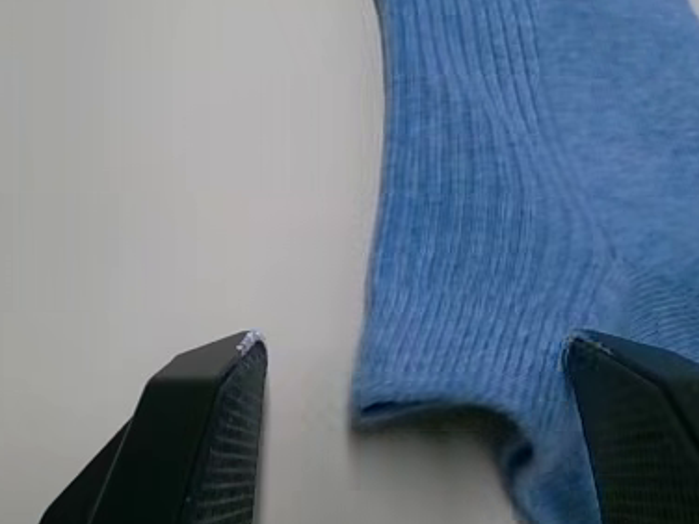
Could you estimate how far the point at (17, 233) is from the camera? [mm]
Estimated at 107 mm.
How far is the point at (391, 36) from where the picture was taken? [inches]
About 5.2 in.
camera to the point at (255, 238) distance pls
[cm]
The point at (255, 238) sits about 11.0 cm away.
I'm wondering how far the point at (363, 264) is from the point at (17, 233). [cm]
Roughly 5.1 cm in a straight line.
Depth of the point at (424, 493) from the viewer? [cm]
It's roughly 9.9 cm from the lens.
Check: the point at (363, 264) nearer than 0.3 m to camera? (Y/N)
Y
